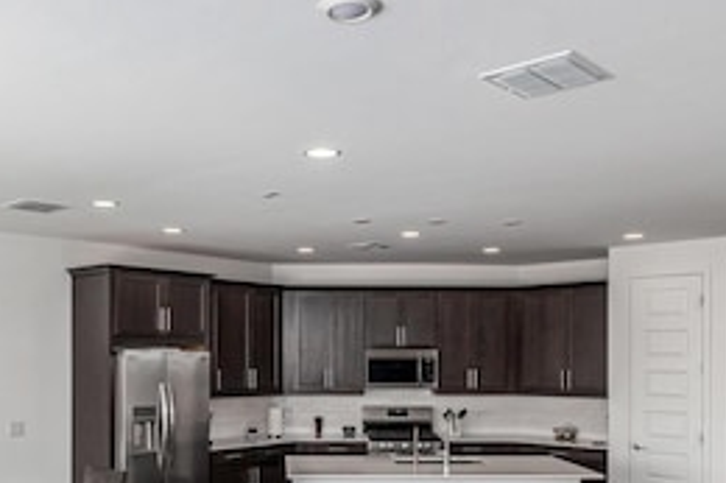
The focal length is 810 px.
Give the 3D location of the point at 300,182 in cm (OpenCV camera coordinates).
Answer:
(-37, -31, 467)

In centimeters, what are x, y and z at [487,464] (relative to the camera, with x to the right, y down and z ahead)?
(88, 163, 581)

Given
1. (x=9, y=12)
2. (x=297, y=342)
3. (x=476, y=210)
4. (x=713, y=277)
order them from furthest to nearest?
(x=297, y=342) > (x=713, y=277) > (x=476, y=210) > (x=9, y=12)

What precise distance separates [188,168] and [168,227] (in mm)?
1950

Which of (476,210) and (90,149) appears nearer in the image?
(90,149)

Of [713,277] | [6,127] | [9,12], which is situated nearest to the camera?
[9,12]

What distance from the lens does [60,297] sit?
21.5 feet

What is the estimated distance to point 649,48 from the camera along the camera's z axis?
2.83 metres

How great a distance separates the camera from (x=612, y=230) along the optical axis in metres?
6.57

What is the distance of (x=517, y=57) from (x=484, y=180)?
188 cm

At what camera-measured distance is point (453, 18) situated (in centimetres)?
251

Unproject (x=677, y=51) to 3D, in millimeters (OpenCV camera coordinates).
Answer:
(992, -583, 2861)

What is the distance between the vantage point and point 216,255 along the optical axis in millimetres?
7816

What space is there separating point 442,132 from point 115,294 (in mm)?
3614

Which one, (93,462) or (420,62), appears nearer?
(420,62)

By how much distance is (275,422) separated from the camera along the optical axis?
8.18 metres

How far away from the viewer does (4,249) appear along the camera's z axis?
6.22m

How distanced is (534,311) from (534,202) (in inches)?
131

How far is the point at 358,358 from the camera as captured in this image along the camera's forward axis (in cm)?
839

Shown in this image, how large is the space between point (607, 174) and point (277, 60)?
8.04 ft

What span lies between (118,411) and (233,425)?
6.45 feet

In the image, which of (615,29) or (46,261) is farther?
(46,261)

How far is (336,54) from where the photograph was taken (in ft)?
9.04
